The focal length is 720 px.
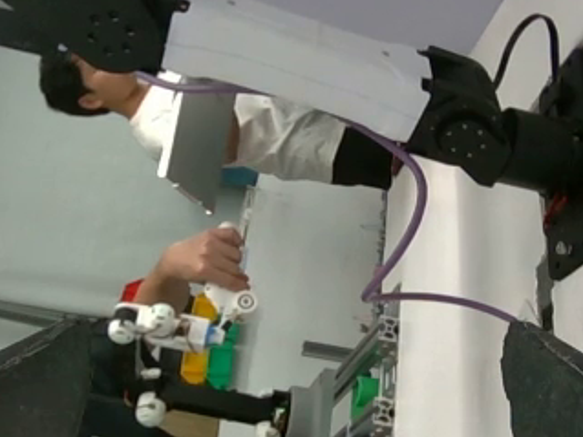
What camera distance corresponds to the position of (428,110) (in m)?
0.54

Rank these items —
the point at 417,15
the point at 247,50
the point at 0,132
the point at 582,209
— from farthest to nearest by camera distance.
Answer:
the point at 0,132 → the point at 417,15 → the point at 582,209 → the point at 247,50

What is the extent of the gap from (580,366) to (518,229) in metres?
0.60

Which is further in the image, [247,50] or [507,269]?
[507,269]

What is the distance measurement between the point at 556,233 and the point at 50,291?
7.963 ft

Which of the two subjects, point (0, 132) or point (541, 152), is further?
point (0, 132)

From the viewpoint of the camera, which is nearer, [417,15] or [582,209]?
[582,209]

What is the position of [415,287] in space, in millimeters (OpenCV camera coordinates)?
(171, 95, 977)

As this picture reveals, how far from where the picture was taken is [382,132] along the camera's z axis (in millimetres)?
544

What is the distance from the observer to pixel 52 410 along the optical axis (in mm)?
128

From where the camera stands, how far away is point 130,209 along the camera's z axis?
290.7 cm

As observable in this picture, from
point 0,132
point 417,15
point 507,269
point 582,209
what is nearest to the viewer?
point 582,209

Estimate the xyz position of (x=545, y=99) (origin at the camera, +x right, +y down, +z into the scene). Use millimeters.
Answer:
(231, -108, 647)

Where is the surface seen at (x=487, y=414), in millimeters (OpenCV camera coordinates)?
(186, 186, 667)

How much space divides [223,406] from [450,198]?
0.46 metres

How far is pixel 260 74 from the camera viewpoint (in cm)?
52.3

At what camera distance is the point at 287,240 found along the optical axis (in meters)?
2.78

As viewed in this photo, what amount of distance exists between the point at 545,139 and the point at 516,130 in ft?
0.08

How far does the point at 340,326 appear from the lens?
8.664 ft

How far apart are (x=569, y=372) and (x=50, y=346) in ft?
0.29

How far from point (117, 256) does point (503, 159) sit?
2428 millimetres

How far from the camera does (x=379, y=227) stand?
2.82 m

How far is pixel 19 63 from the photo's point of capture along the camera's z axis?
3.10m
